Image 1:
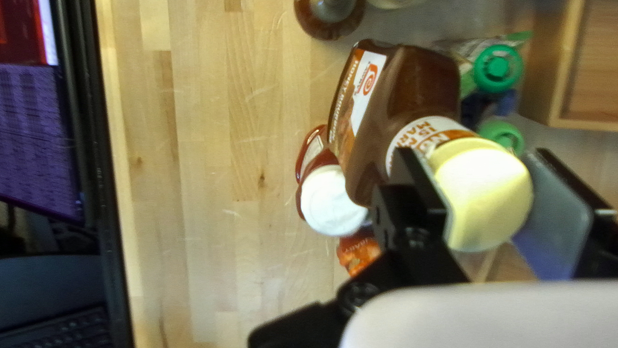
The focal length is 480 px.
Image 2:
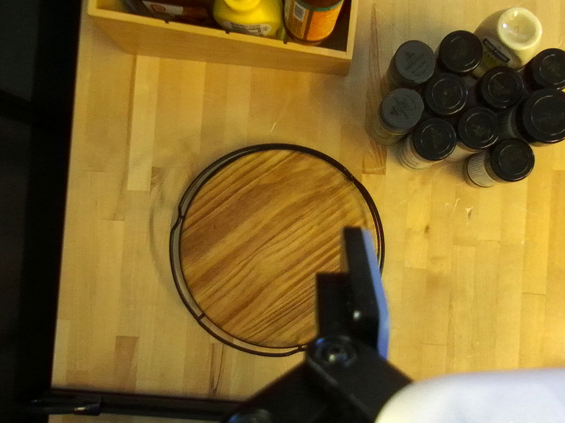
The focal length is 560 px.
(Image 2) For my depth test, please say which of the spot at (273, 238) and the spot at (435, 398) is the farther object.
spot at (273, 238)
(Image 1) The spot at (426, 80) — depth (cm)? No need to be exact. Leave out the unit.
23
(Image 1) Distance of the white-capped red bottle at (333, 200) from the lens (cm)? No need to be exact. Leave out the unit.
37
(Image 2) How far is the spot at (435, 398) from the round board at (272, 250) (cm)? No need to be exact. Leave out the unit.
57
